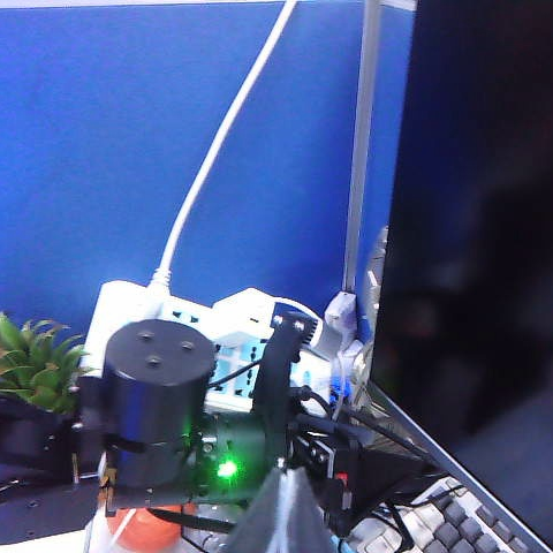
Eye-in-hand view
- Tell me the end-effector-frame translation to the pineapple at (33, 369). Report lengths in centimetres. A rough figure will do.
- In gripper coordinates, the offset from the fingertips to the pineapple at (33, 369) is 25 centimetres left, 21 centimetres down and 26 centimetres forward.
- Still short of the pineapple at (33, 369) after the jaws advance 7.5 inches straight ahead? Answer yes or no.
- Yes
